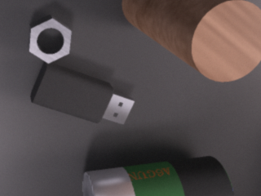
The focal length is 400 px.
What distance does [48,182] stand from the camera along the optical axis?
0.188 metres

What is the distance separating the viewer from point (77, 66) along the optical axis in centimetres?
17.0

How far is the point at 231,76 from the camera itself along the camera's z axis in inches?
4.60

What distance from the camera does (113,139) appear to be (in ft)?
0.622

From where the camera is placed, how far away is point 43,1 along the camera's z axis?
15.4cm

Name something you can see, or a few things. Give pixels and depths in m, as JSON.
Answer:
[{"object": "USB stick", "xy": [79, 95], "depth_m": 0.164}, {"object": "cylinder", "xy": [199, 25], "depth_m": 0.107}, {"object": "nut", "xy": [49, 51], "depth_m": 0.158}]

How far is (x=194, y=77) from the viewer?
190 mm

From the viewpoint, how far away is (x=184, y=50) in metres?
0.114

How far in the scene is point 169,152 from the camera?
0.202 m
